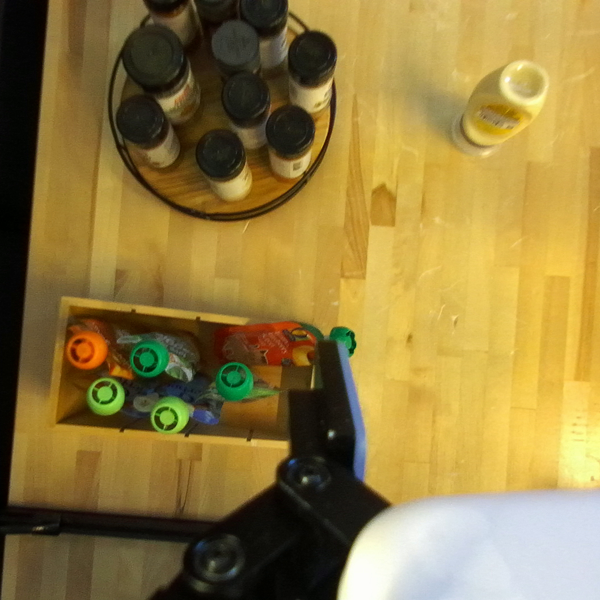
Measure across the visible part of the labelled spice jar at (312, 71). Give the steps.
Actual size ≈ 4.2 cm
Endpoints: (288, 68), (333, 75)
Size in the image = √((333 − 288)² + (75 − 68)²) = 46 px
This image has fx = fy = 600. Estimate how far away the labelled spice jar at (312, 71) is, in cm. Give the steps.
Distance = focal length × actual size ÷ size in the image = 600 × 4.2 ÷ 46 = 54.8 cm
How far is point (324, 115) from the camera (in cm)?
63.9
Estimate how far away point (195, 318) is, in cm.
58.5
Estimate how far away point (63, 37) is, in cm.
67.9
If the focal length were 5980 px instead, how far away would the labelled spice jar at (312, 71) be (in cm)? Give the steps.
Distance = focal length × actual size ÷ size in the image = 5980 × 4.2 ÷ 46 = 546.0 cm
